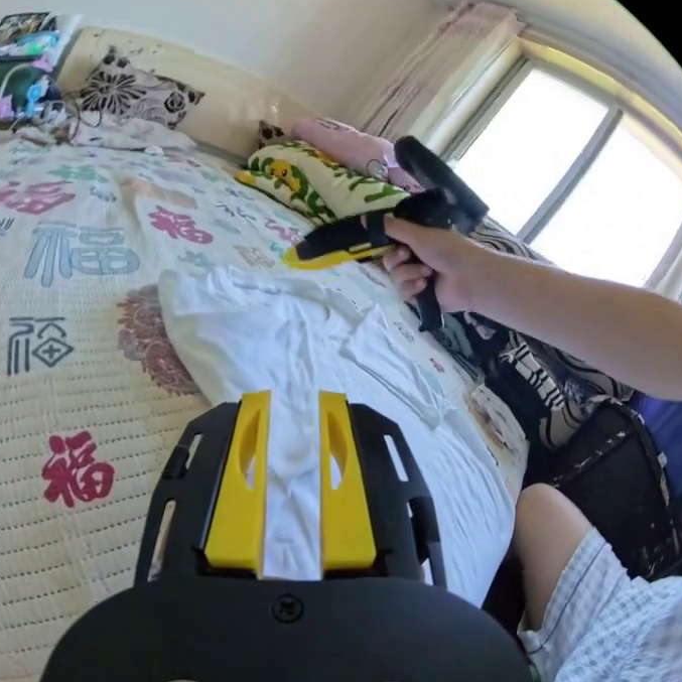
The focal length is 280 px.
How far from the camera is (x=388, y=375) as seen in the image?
456mm

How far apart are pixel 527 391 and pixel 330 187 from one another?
43.22 inches

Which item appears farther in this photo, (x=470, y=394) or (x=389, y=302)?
(x=389, y=302)

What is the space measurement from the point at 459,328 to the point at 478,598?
0.828m

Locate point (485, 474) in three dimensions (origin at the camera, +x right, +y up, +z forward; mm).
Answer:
(260, -219, 428)

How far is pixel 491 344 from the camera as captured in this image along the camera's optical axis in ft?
3.126

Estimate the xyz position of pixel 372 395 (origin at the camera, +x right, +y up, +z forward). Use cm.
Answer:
(4.4, -7.3, 38.5)

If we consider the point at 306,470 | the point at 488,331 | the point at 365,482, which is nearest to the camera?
the point at 365,482

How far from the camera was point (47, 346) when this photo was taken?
0.146 meters

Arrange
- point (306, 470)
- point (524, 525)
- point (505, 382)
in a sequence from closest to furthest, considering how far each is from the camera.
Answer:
point (306, 470) → point (524, 525) → point (505, 382)

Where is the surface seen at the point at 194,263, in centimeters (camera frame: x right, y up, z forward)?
(-20.8, 12.1, 37.4)

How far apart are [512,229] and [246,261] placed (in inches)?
69.97

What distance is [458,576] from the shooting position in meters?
0.232

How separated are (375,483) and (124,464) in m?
0.166

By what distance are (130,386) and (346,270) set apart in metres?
0.729

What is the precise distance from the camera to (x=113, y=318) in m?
0.210

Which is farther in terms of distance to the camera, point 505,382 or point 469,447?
point 505,382

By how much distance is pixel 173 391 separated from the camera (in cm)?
20.2

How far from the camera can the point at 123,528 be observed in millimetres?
107

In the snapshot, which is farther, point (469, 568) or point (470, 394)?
point (470, 394)

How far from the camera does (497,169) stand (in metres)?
1.609

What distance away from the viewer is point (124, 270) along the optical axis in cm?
26.8

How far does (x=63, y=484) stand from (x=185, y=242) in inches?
16.03
